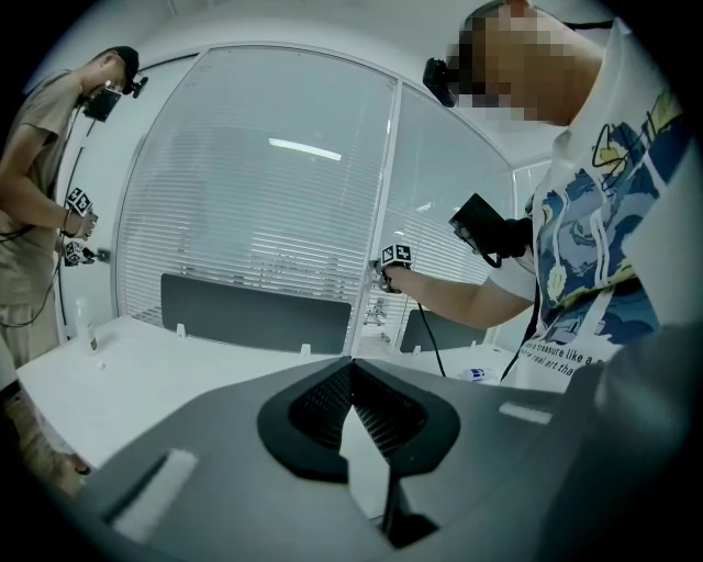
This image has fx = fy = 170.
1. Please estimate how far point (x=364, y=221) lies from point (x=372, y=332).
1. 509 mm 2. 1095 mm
1
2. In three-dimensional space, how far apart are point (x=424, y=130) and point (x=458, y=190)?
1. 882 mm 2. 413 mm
2
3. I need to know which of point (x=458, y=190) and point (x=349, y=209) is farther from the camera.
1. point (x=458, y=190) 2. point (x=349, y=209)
1
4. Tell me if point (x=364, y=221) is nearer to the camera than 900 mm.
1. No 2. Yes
2
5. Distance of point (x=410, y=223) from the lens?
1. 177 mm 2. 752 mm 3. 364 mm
2
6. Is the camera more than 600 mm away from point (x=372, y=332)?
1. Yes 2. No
1
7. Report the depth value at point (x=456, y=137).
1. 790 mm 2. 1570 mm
1
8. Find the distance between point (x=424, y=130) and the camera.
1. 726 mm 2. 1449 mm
1
